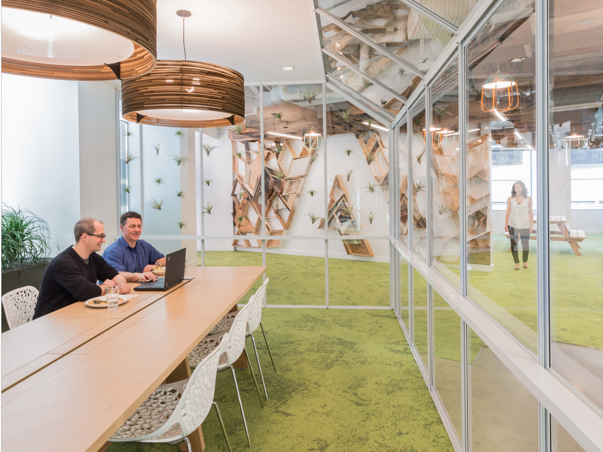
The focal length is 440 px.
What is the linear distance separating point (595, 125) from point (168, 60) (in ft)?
8.13

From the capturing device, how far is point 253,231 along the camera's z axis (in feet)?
19.6

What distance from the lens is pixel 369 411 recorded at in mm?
3051

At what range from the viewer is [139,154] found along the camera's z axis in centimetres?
592

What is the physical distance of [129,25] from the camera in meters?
1.81

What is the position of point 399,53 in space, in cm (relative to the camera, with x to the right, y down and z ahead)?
(77, -136, 349)

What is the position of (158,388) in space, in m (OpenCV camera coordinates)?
(-0.78, 0.89, 2.42)

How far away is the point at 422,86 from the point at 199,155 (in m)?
3.31

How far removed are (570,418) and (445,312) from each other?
171 cm

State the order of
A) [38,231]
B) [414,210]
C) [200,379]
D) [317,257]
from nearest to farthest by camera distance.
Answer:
[200,379] < [414,210] < [38,231] < [317,257]

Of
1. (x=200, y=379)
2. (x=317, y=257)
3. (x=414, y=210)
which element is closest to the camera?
(x=200, y=379)

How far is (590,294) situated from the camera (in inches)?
48.5

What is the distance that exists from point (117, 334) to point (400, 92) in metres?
3.26

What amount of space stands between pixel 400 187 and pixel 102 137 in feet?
12.3

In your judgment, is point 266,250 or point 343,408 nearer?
point 343,408

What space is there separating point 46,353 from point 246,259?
155 inches

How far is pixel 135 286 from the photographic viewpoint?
3547 millimetres

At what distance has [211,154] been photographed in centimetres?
588

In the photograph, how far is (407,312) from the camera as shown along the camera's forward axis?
4.60 m

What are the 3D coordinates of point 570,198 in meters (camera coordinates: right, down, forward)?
(0.81, -0.08, 1.34)

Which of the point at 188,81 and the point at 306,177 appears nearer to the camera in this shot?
the point at 188,81

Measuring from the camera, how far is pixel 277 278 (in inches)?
233

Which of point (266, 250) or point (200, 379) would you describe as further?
point (266, 250)
